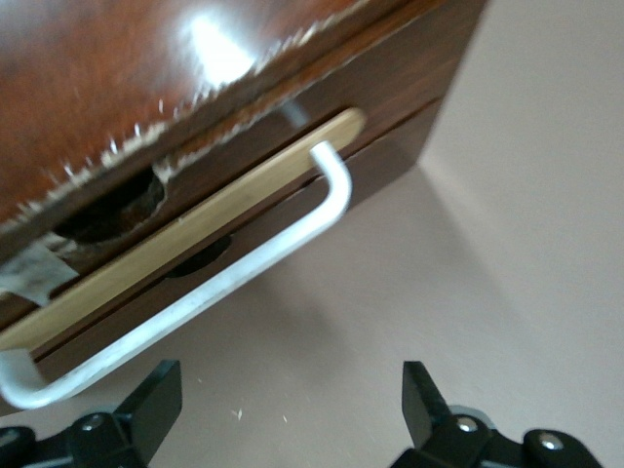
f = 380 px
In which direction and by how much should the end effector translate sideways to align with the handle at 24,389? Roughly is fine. 11 cm left
